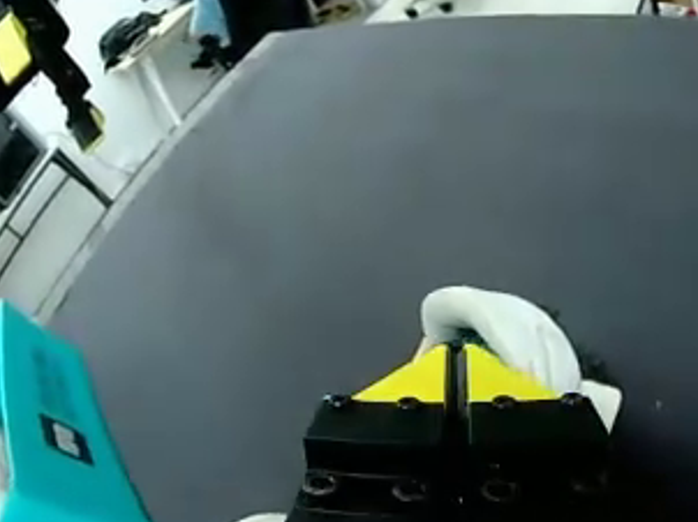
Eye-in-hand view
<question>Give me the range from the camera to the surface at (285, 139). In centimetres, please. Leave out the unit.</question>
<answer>61.3</answer>
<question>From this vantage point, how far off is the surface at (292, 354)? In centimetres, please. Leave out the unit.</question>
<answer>39.7</answer>
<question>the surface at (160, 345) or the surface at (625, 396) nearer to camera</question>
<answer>surface at (625, 396)</answer>
